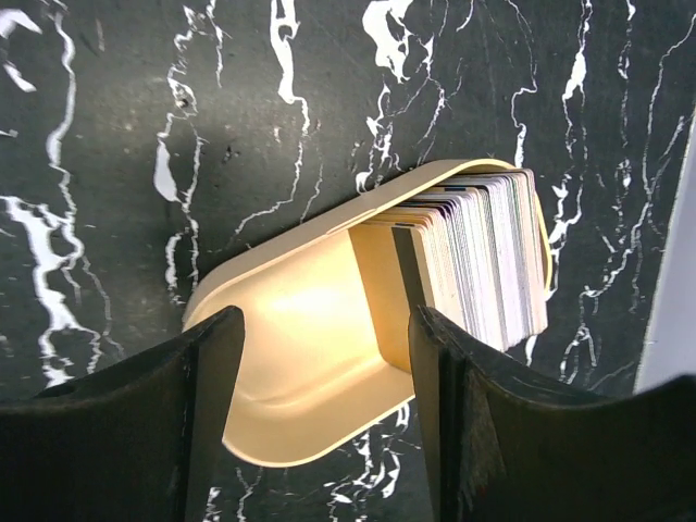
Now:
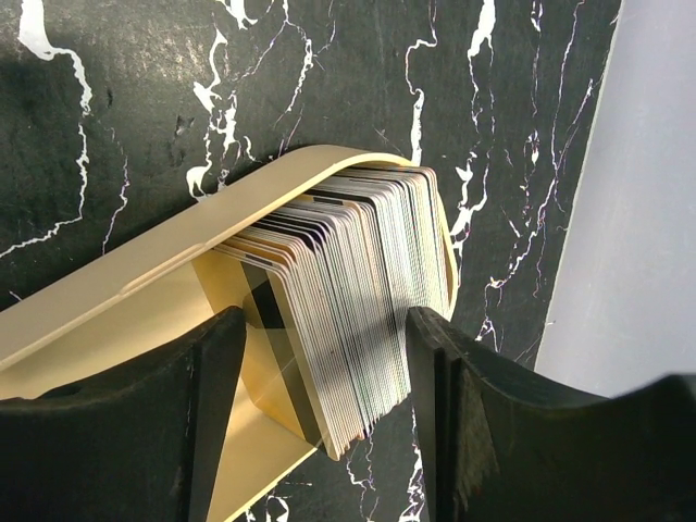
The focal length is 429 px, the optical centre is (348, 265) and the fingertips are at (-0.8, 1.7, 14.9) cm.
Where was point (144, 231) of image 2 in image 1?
[325, 211]
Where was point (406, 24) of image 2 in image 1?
[513, 77]
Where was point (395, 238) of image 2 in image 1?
[502, 216]
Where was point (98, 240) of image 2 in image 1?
[299, 215]
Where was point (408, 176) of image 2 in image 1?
[513, 174]
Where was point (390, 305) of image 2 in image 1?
[497, 268]
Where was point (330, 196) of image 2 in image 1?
[456, 186]
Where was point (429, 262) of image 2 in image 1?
[527, 241]
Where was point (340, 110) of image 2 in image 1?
[462, 137]
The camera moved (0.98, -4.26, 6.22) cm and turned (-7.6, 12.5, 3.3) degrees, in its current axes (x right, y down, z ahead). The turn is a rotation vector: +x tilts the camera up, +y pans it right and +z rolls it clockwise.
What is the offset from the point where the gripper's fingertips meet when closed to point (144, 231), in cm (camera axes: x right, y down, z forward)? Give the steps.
In image 1: (325, 211)
Lens distortion: small
Without the rotation = (325, 211) rotated by (7.6, -12.5, -3.3) degrees = (221, 153)
Disparity in y = 153 − 231 = -78 px
Pixels from centre = 153 − 265 = -112 px
Depth = (focal length × move down − pixels from centre × move ahead) / disparity = (429 × (-4.26) − (-112) × 6.22) / (-78) = (-1827.54 − (-696.64)) / (-78) = -1130.9 / (-78) = 14.5 cm
Right of the camera = (x − centre x) × depth / focal length = (144 − 348) × 14.5 / 429 = -6.9 cm
Down from the camera = (y − centre y) × depth / focal length = (231 − 265) × 14.5 / 429 = -1.1 cm
Offset = (right, down, depth) − fingertips = (-6.9, -1.1, 14.5) − (-0.8, 1.7, 14.9) = (-6.1, -2.8, -0.4) cm
Between the fingers? no
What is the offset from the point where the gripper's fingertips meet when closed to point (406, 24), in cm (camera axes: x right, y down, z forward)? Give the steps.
In image 1: (513, 77)
Lens distortion: small, but the point shifts too little to triangulate reliably
Depth by eye ≈ 17.7 cm
Right of the camera = (x − centre x) × depth / focal length = (406 − 348) × 17.7 / 429 = 2.4 cm
Down from the camera = (y − centre y) × depth / focal length = (24 − 265) × 17.7 / 429 = -9.9 cm
Offset = (right, down, depth) − fingertips = (2.4, -9.9, 17.7) − (-0.8, 1.7, 14.9) = (3.2, -11.6, 2.8) cm
Between the fingers? no
